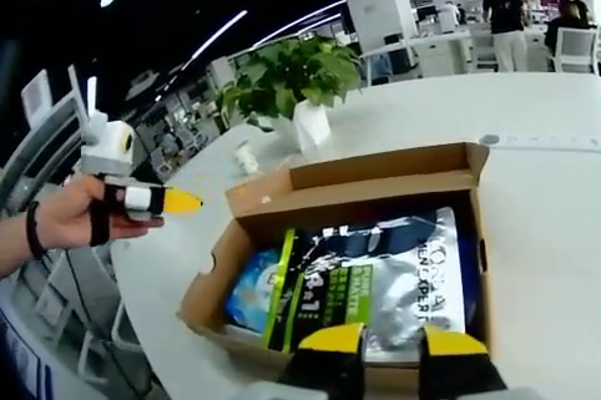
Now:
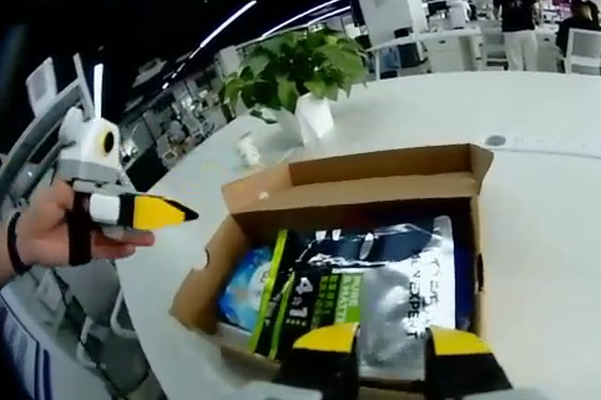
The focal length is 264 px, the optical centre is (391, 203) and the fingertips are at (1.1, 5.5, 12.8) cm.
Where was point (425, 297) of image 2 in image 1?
[433, 283]
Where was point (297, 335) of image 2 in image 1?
[303, 335]
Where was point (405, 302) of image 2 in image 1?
[415, 288]
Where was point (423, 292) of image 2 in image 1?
[431, 278]
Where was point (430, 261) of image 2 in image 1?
[436, 249]
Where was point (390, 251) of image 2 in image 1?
[397, 242]
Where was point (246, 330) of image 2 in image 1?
[255, 331]
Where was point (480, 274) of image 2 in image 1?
[483, 258]
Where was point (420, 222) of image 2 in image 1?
[424, 214]
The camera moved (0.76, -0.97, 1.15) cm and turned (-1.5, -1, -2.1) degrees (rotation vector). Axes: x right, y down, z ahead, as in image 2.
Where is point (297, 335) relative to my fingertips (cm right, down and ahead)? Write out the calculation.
In image 1: (303, 335)
Lens distortion: too large to triangulate
Depth by eye ≈ 16.5 cm
Right of the camera ≈ -6.8 cm
Down from the camera ≈ 9.6 cm
From the fingertips = (right, down, depth) - fingertips = (-6.8, 9.6, 16.5) - (1.1, 5.5, 12.8) = (-7.9, 4.1, 3.7) cm
Is that point where the fingertips would close? no
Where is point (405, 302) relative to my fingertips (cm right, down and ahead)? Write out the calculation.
In image 1: (415, 288)
Lens distortion: small
With the camera's turn undone = (415, 288) rotated by (1.5, 1, 2.1) degrees = (416, 281)
Parallax in y = 281 - 302 = -21 px
Pixels from centre = 281 - 203 = 78 px
Depth = (focal length * move down - pixels from centre * move ahead) / parallax = (264 * (-0.97) - 78 * 1.15) / (-21) = (-256.08 - 89.7) / (-21) = -345.78 / (-21) = 16.5 cm
Right of the camera ≈ 0.9 cm
Down from the camera ≈ 6.5 cm
From the fingertips = (right, down, depth) - fingertips = (0.9, 6.5, 16.5) - (1.1, 5.5, 12.8) = (-0.2, 1.0, 3.7) cm
Is that point where the fingertips would close? no
